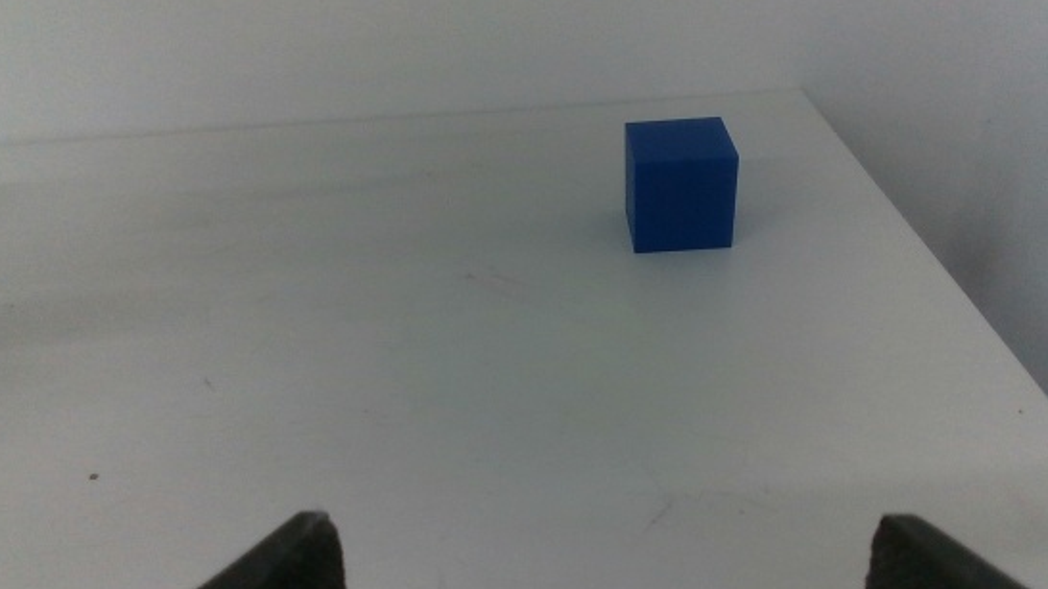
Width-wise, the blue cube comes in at 2.2 inches.
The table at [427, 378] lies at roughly 14.7 inches from the camera.
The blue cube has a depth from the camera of 16.8 inches.
